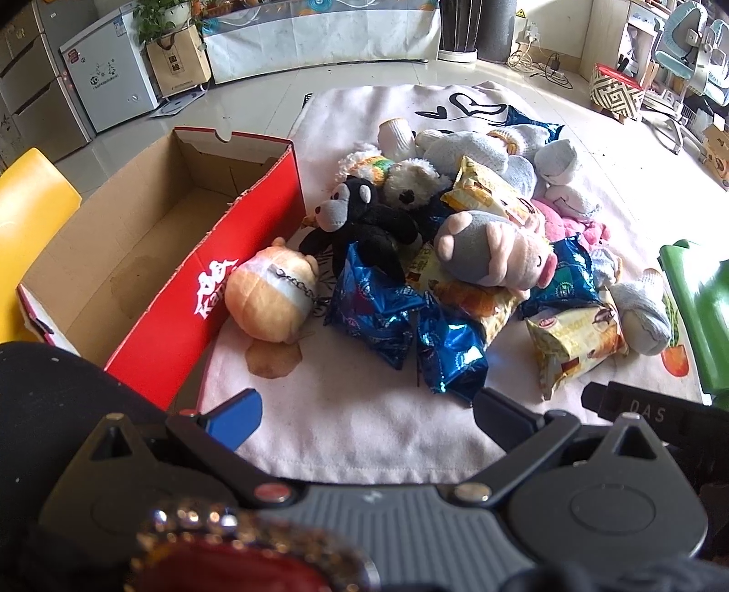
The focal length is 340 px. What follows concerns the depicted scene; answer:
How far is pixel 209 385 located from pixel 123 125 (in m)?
2.068

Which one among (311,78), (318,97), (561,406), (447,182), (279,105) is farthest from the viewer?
(311,78)

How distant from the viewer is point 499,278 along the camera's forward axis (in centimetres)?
25.4

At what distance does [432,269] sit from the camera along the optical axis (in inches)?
12.28

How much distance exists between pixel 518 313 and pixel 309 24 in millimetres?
1692

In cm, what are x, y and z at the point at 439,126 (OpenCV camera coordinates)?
(10.8, -29.9, 47.6)

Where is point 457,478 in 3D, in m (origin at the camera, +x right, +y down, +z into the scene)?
(0.074, 0.144, 0.266)

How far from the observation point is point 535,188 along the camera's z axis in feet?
1.213

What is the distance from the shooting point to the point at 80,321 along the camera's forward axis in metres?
0.331

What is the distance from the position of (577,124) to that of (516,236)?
132.3cm

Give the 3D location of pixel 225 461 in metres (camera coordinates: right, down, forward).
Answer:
(-0.034, 0.035, 0.069)

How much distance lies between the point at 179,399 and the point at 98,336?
0.160 metres

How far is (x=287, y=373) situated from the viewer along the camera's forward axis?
316 millimetres

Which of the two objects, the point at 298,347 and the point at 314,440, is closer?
the point at 314,440

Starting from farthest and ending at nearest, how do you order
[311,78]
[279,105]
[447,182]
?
[311,78] → [279,105] → [447,182]

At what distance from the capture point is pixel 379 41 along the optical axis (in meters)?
1.266

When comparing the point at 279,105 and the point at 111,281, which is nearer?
the point at 111,281

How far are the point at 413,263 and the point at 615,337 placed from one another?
22.1 centimetres

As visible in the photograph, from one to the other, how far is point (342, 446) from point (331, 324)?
4.77 inches

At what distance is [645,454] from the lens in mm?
64

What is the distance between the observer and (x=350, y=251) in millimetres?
280

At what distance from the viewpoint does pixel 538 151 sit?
0.347m

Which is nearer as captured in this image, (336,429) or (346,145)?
(336,429)
